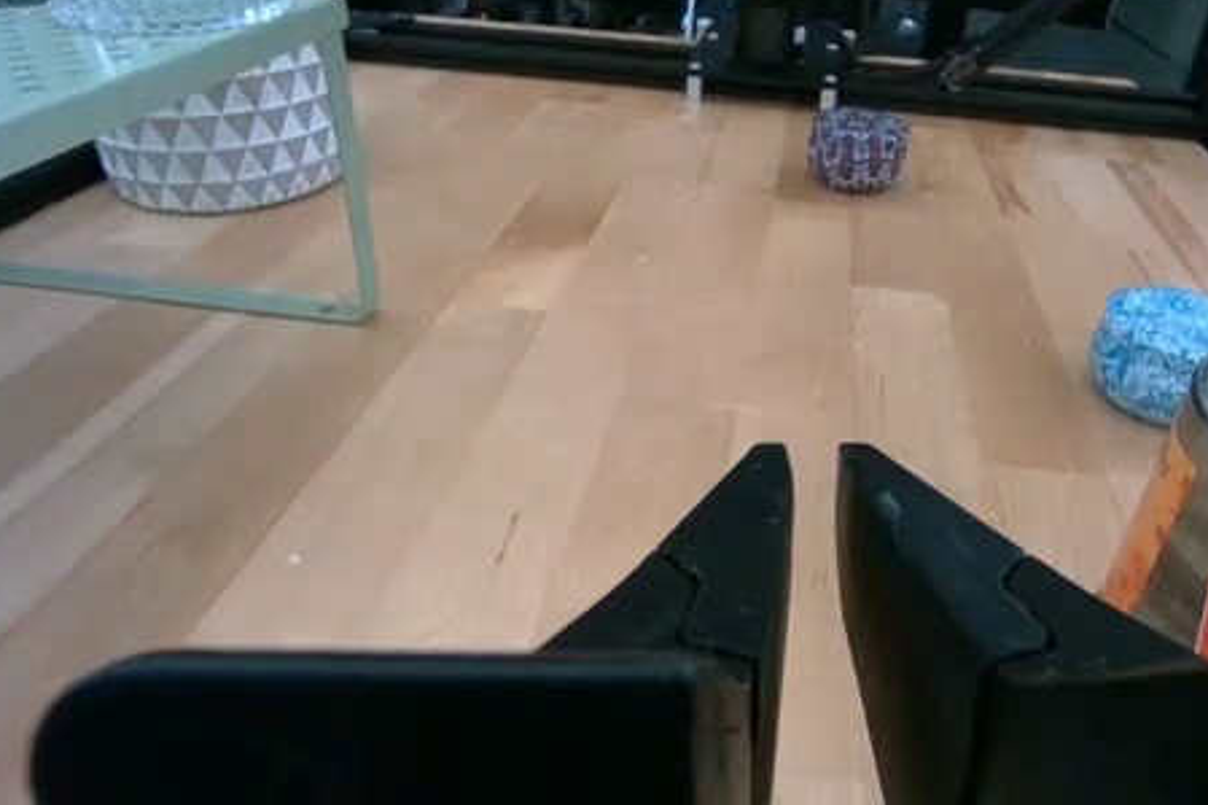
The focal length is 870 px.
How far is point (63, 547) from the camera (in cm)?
27.3
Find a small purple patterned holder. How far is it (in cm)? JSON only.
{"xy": [859, 144], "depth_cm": 53.1}
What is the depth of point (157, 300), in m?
0.400
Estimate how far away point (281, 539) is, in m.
0.282
